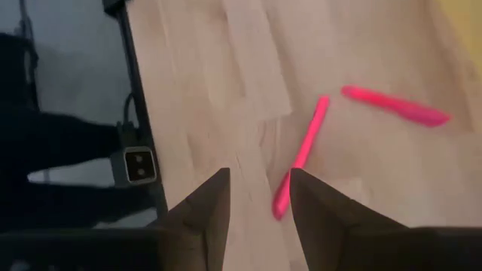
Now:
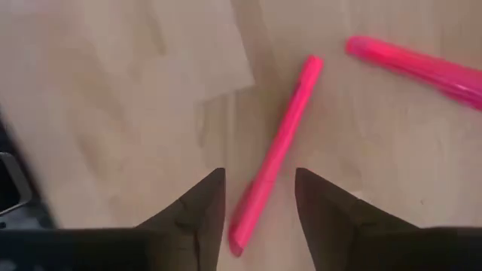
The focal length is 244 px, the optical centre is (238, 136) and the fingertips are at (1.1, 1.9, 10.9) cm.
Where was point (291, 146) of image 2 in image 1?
[311, 149]
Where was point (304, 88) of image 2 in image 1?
[318, 115]
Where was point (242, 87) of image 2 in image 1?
[285, 114]
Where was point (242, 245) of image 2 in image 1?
[281, 212]
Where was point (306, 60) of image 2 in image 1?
[319, 99]
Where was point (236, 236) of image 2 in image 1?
[277, 206]
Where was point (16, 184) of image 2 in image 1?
[153, 167]
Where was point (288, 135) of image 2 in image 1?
[308, 142]
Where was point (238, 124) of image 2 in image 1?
[282, 135]
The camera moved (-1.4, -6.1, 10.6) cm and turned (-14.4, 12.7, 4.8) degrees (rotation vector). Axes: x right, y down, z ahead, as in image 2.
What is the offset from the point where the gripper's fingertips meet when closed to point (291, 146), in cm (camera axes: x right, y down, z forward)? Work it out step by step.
Match in image 1: (311, 149)
Lens distortion: small
With the camera's turn undone = (311, 149) rotated by (14.4, -12.7, -4.8) degrees = (254, 84)
Parallax in y = 84 - 146 = -62 px
Pixels from centre = 84 - 136 = -52 px
Depth = (focal length * move down - pixels from centre * move ahead) / parallax = (244 * (-6.1) - (-52) * 10.6) / (-62) = (-1488.4 - (-551.2)) / (-62) = -937.2 / (-62) = 15.1 cm
Right of the camera = (x - centre x) * depth / focal length = (291 - 238) * 15.1 / 244 = 3.3 cm
Down from the camera = (y - centre y) * depth / focal length = (146 - 136) * 15.1 / 244 = 0.6 cm
Offset = (right, down, depth) - fingertips = (3.3, 0.6, 15.1) - (1.1, 1.9, 10.9) = (2.2, -1.3, 4.2) cm
Between the fingers? no
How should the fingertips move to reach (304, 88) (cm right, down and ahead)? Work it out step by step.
Match in image 1: (318, 115)
Lens distortion: small
With the camera's turn undone = (318, 115) rotated by (14.4, -12.7, -4.8) degrees = (259, 48)
Parallax in x = 259 - 304 = -45 px
Pixels from centre = 259 - 238 = 21 px
Depth = (focal length * move right - pixels from centre * move ahead) / parallax = (244 * (-1.4) - 21 * 10.6) / (-45) = (-341.6 - 222.6) / (-45) = -564.2 / (-45) = 12.5 cm
Right of the camera = (x - centre x) * depth / focal length = (304 - 238) * 12.5 / 244 = 3.4 cm
Down from the camera = (y - centre y) * depth / focal length = (88 - 136) * 12.5 / 244 = -2.5 cm
Offset = (right, down, depth) - fingertips = (3.4, -2.5, 12.5) - (1.1, 1.9, 10.9) = (2.3, -4.4, 1.6) cm
Between the fingers? no
